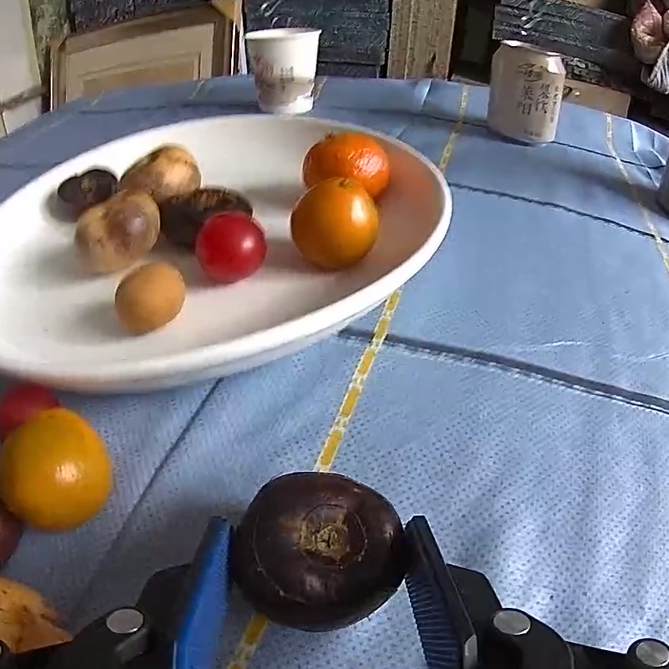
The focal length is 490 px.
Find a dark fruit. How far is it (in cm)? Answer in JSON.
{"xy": [319, 551], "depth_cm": 10.6}
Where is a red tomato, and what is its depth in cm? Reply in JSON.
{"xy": [231, 238], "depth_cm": 18.9}
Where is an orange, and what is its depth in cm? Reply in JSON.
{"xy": [55, 465], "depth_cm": 12.2}
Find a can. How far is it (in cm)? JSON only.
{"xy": [527, 77], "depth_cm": 31.0}
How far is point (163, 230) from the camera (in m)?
0.224
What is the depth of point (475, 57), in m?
1.016
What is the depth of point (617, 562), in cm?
12.8
